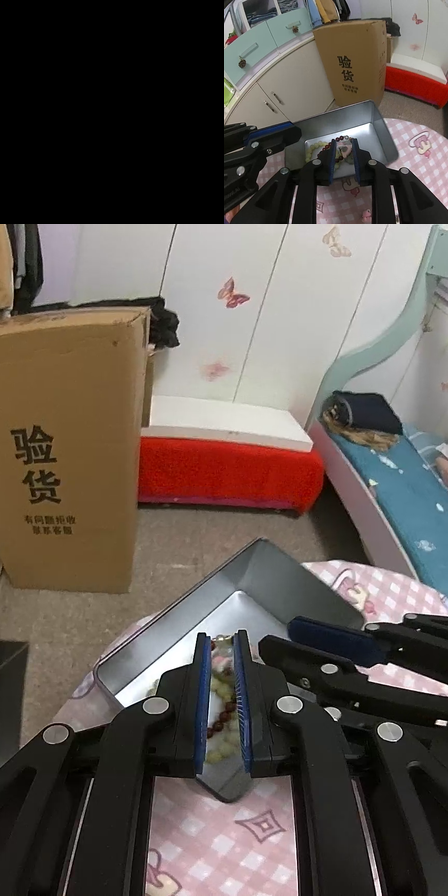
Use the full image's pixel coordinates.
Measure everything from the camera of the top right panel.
- proximity winner the spot at pixel [421, 60] vs the pink checked cloth near [421, 165]: pink checked cloth near [421, 165]
- the pink charm near [346, 151] z-depth (centimeters): 16.6
- the spot at pixel [397, 55] range from camera (centimeters): 94.8
- the spot at pixel [285, 126] observed depth (centimeters): 10.0
